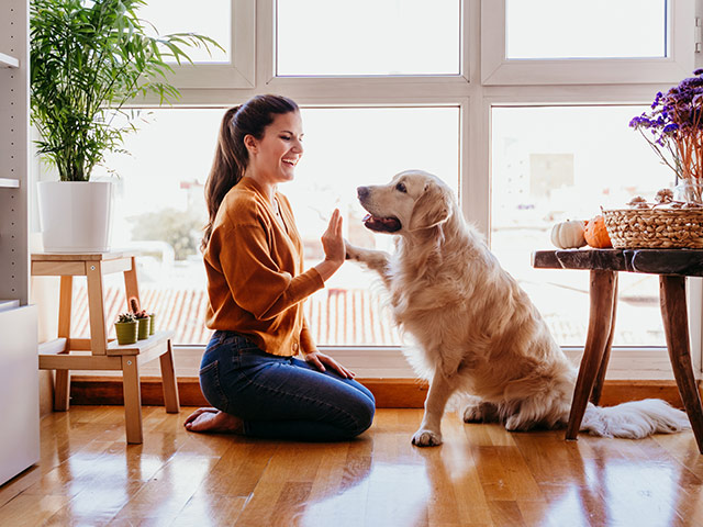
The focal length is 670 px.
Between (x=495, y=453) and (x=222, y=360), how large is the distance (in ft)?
3.11

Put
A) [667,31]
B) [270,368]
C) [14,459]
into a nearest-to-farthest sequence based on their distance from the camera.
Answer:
1. [14,459]
2. [270,368]
3. [667,31]

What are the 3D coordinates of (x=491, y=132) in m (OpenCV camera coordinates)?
(0.58, -0.55, 2.79)

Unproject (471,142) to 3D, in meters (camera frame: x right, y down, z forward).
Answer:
(0.50, -0.50, 2.76)

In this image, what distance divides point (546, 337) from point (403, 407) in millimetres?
688

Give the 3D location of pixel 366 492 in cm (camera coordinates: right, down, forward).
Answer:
(4, 61, 180)

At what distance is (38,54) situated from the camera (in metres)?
2.28

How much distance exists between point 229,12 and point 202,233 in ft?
3.08

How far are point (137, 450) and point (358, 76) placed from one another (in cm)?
166

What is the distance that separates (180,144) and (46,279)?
2.58 feet

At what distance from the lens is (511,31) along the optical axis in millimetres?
2741

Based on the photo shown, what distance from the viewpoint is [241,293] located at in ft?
7.07

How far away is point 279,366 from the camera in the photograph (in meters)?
2.29

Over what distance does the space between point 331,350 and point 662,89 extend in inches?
68.2

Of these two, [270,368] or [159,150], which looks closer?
[270,368]

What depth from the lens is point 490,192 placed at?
279cm

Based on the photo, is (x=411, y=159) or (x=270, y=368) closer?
(x=270, y=368)

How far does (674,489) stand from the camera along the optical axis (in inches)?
71.3

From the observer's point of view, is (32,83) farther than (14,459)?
Yes

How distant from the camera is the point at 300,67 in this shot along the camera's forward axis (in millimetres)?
2809

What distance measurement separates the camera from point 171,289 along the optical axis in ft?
9.69

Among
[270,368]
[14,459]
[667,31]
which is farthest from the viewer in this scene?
[667,31]

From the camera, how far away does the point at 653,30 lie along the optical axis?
2.72 m
